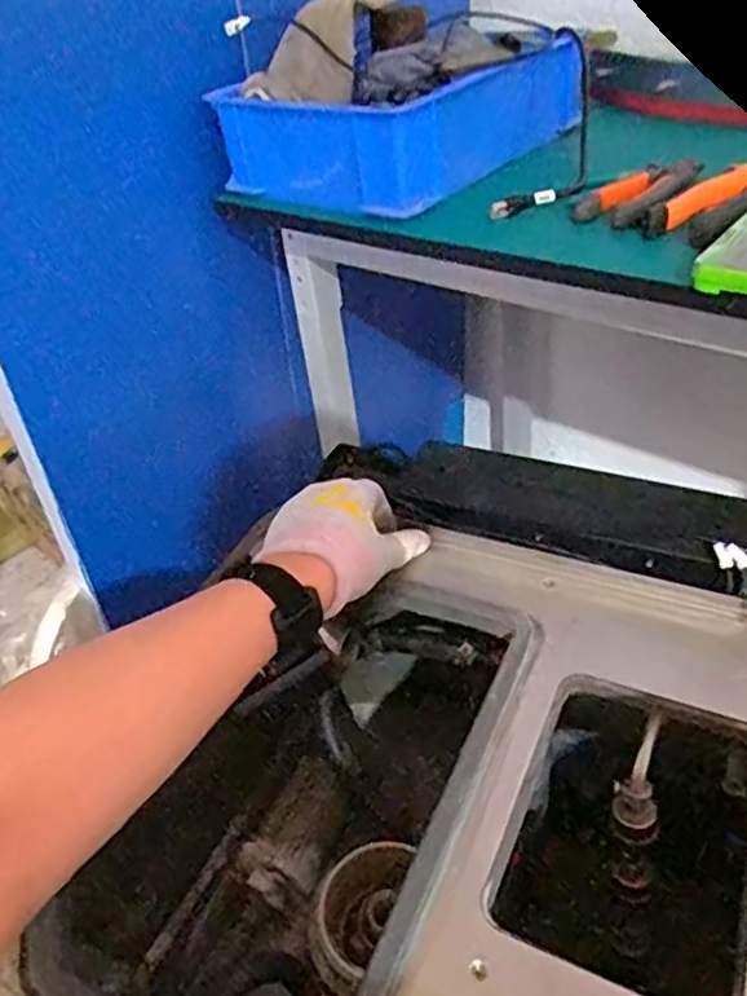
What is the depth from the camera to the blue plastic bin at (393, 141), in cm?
78.5
